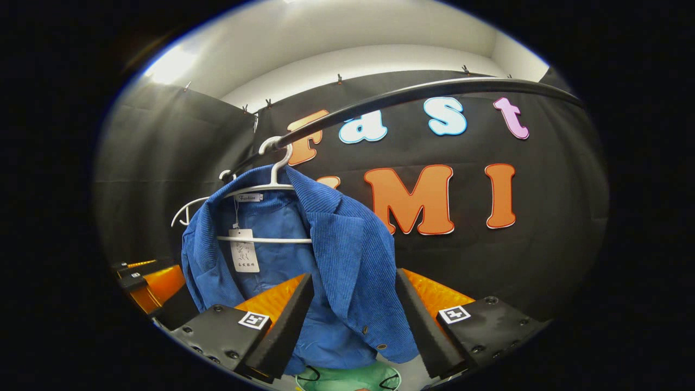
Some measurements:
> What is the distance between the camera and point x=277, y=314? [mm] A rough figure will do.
75 mm.
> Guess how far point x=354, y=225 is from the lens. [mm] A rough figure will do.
238 mm.
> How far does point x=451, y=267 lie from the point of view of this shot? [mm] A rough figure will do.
581 mm.
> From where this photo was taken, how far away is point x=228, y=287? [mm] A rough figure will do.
206 mm.
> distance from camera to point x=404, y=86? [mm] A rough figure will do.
702 mm.
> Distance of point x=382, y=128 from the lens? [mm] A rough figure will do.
728 mm.
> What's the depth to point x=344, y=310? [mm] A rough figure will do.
197 mm.
